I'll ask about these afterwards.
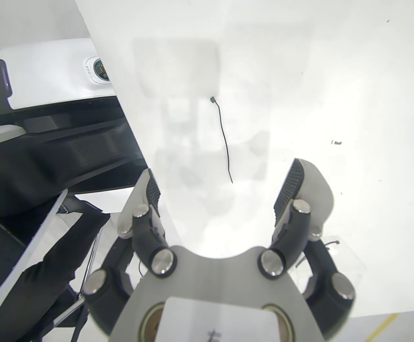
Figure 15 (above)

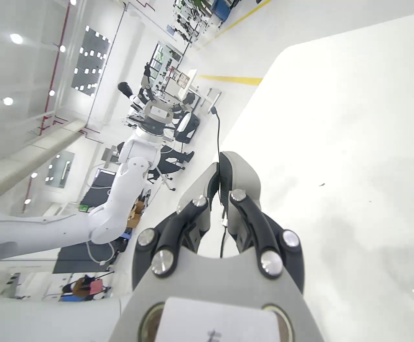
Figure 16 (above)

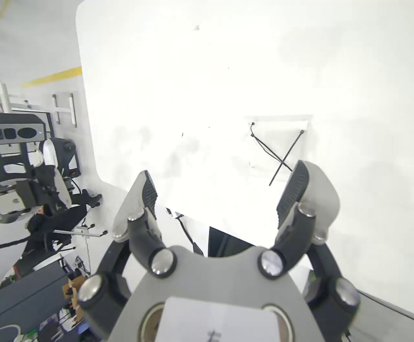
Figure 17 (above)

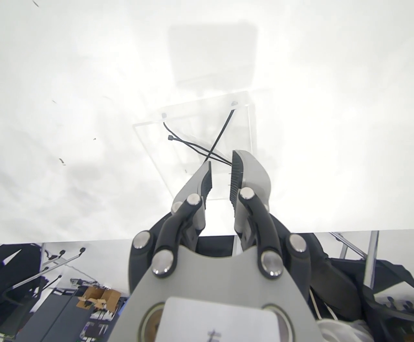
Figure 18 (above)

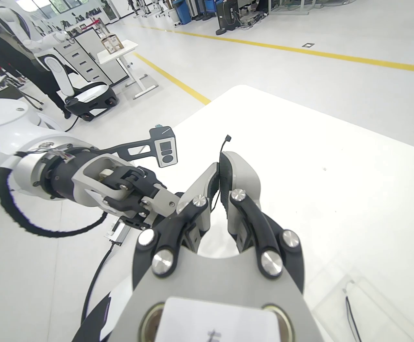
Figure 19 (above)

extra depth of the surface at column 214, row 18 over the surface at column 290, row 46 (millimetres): 1870
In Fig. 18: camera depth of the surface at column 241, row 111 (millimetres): 137
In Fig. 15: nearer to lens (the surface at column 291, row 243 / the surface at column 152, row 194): surface at column 291, row 243
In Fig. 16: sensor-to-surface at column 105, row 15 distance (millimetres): 5243
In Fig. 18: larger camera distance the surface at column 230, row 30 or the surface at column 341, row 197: surface at column 341, row 197
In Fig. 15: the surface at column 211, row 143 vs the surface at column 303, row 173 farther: surface at column 211, row 143
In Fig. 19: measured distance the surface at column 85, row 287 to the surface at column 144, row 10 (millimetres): 7872
